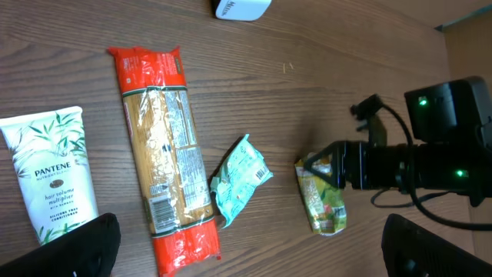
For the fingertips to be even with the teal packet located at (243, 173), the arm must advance 24 centimeters.
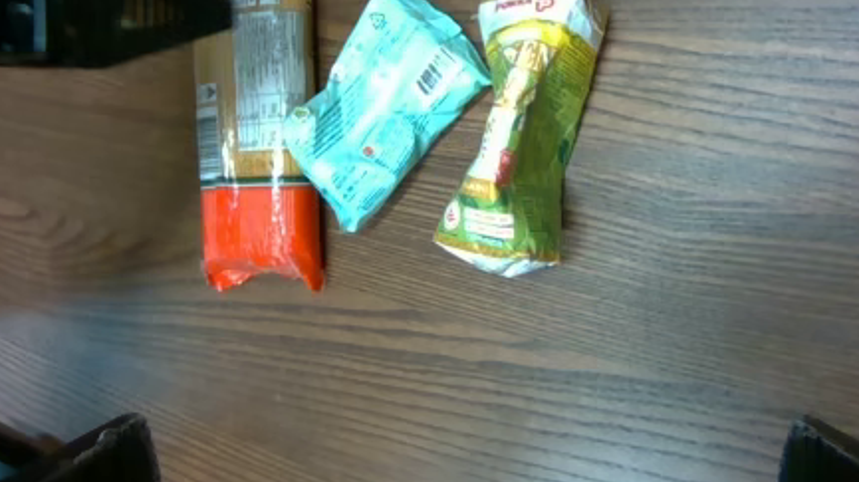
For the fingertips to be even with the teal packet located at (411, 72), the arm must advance 27 centimeters.
